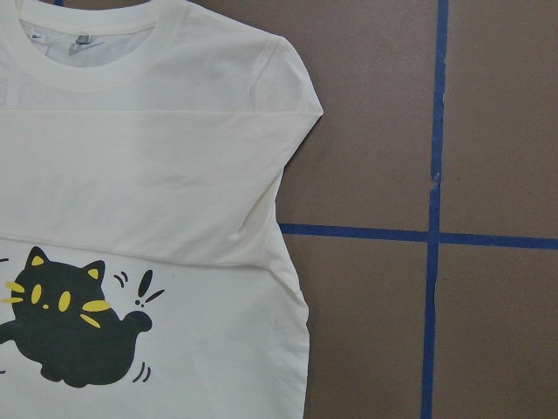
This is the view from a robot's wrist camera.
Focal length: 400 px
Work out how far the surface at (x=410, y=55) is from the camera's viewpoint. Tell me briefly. The range from the camera to the surface at (x=410, y=55) is 396 millimeters.
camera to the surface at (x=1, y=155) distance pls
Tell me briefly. From the viewpoint of this photo, the surface at (x=1, y=155) is 414 millimeters away.
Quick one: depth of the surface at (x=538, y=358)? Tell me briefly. Looking through the camera, the surface at (x=538, y=358) is about 367 millimeters away.
